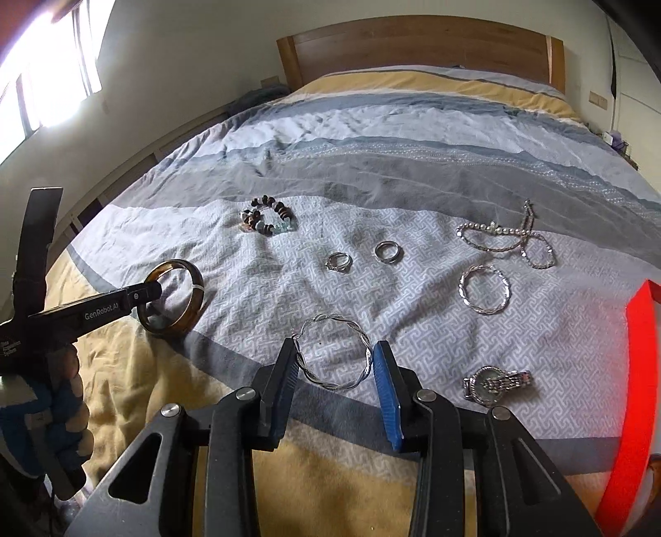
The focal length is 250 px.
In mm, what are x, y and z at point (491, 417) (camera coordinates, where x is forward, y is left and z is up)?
(62, -50, -44)

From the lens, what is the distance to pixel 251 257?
8.77 inches

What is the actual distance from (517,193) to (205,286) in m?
0.348

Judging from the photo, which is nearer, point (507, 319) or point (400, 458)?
point (400, 458)

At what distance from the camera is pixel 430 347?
144mm

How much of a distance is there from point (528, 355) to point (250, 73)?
88.47 inches

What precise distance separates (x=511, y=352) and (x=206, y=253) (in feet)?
0.923

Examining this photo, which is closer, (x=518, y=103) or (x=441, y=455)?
(x=441, y=455)

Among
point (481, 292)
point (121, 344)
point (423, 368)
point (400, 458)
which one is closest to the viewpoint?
point (400, 458)

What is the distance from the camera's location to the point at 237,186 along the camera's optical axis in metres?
0.360

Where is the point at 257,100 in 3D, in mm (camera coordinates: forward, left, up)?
(1378, 545, 1253)

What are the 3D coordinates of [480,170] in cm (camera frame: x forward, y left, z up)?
(27.7, -19.1, 14.8)

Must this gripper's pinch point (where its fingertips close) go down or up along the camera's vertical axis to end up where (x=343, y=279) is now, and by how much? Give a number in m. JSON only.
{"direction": "up", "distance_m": 0.038}

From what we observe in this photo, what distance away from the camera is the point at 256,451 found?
0.114 m

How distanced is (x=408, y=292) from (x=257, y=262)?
0.130m

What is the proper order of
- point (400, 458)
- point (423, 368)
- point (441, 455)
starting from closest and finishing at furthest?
point (441, 455), point (400, 458), point (423, 368)

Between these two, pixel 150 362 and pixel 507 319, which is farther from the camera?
pixel 150 362

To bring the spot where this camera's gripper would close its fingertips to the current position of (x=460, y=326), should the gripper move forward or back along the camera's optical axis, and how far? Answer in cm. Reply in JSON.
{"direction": "forward", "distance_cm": 2.0}

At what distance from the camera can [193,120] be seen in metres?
1.265

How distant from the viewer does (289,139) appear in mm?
503

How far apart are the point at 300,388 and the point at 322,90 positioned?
1331 mm

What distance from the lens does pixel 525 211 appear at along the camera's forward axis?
20.6 cm

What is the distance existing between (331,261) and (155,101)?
5.601 ft

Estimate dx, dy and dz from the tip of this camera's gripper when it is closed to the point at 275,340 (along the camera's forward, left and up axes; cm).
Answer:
(3.3, 4.1, -0.3)

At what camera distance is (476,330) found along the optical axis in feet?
0.473

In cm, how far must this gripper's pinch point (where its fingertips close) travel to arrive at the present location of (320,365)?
2.5

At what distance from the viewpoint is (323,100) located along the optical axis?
35.04 inches
